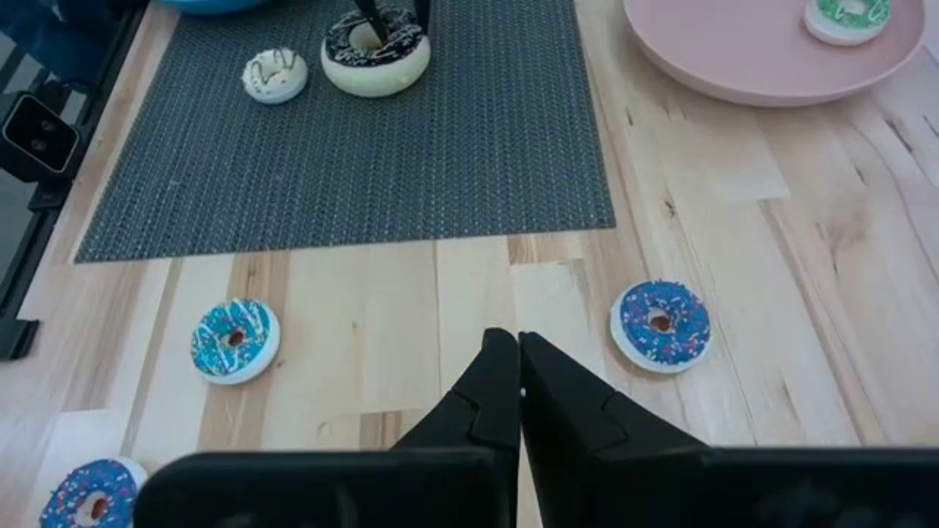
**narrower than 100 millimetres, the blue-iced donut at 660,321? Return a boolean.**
true

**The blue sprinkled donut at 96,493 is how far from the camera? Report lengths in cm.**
23.1

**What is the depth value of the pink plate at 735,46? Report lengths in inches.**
13.5

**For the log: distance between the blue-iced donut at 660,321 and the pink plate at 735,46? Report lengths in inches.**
9.2

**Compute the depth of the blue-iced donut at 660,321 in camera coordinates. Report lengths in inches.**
9.6

